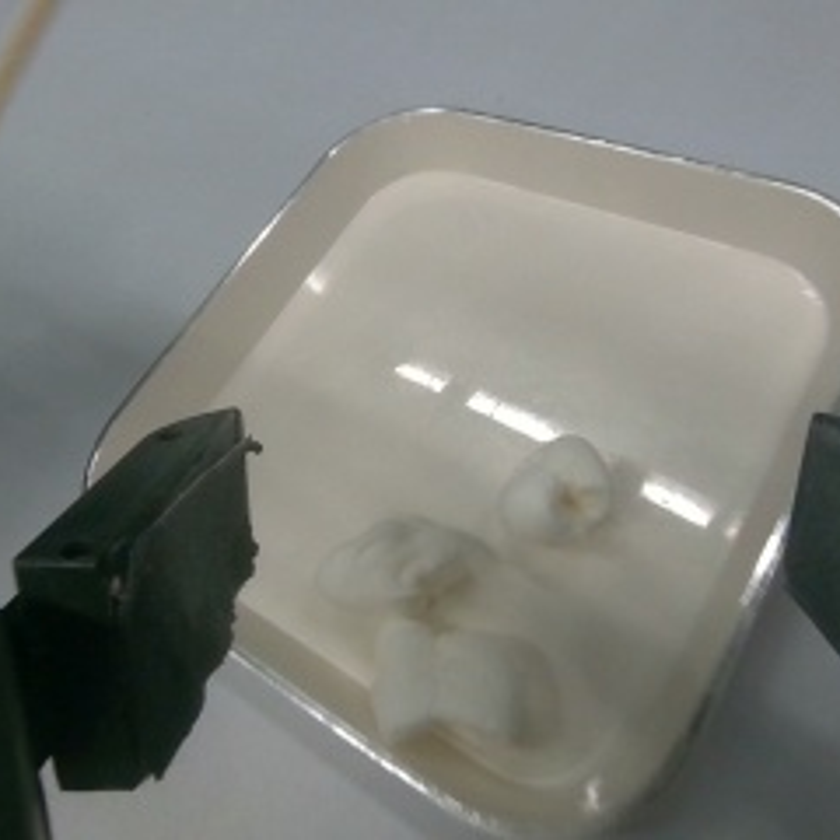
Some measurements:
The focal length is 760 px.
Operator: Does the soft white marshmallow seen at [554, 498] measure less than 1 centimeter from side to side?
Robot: Nope.
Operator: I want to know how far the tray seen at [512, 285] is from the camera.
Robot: Approx. 20.1 centimeters.
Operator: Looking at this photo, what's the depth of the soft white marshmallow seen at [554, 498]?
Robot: Approx. 15.8 centimeters.
